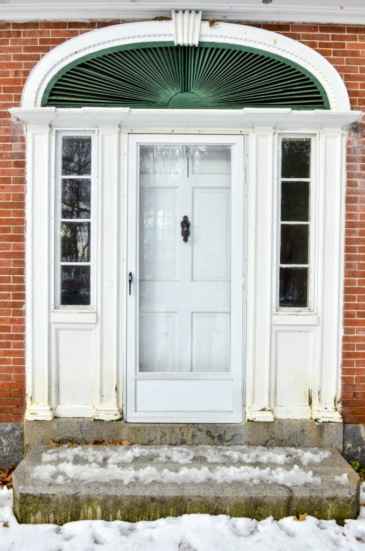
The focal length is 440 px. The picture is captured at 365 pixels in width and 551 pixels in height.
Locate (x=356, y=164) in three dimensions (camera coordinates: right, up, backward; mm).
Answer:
(1424, 914, -3602)

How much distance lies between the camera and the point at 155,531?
2777 millimetres

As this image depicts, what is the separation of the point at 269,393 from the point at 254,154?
1.97 meters

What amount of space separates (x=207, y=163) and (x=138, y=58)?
1.00 meters

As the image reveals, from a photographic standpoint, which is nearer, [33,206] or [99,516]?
[99,516]

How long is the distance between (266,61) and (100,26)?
4.50 feet

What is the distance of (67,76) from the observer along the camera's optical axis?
3.57 meters

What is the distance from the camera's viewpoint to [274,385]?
12.0 feet

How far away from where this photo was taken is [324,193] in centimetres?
359

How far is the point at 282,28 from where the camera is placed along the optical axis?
357 cm

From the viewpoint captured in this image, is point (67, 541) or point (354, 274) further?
point (354, 274)

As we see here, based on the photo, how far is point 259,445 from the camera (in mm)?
3580

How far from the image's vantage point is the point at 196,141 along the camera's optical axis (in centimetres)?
362

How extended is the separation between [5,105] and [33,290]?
1.52 meters

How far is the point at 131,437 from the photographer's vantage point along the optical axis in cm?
359

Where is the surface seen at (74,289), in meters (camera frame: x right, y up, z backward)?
(-0.91, -0.12, -3.68)

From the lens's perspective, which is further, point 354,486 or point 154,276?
point 154,276

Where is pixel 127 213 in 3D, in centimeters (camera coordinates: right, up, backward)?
(-45, 51, -361)

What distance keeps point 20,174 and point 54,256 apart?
0.72m

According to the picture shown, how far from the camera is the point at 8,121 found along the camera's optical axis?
141 inches

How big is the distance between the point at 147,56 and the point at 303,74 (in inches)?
50.4
